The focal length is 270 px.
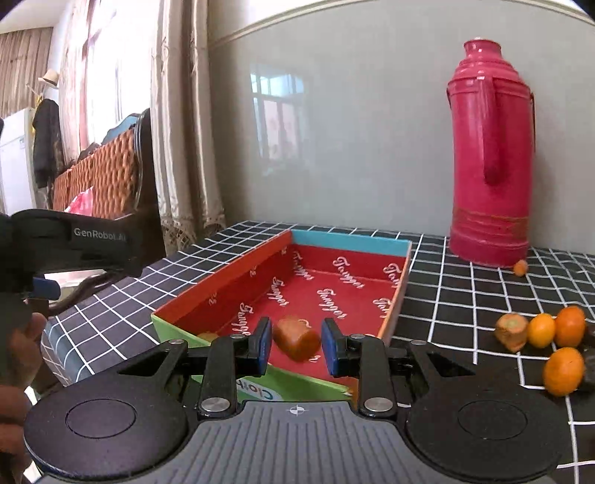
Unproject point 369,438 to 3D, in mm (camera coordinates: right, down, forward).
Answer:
(15, 36, 46)

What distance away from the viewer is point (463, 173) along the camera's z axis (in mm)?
343

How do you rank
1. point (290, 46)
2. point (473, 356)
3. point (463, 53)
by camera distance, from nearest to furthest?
point (473, 356)
point (463, 53)
point (290, 46)

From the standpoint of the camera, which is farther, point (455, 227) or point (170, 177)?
point (170, 177)

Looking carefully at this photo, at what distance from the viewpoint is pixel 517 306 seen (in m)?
0.240

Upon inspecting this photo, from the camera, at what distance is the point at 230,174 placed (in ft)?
2.336

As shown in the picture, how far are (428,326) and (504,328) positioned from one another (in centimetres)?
7.7

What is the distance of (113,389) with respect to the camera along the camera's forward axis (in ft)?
0.177

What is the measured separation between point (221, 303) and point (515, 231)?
40.3 centimetres

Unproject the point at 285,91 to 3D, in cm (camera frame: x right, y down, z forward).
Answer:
(-2.5, -37.9, 55.8)

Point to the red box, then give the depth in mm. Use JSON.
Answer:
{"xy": [222, 285], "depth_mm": 267}

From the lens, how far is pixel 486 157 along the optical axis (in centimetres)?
27.6

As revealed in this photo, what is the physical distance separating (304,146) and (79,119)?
1739 mm

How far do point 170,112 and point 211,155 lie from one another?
0.157m

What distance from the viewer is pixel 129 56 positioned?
0.919 meters

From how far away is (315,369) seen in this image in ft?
0.670

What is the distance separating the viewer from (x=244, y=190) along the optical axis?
0.704m

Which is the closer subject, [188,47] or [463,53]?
[463,53]
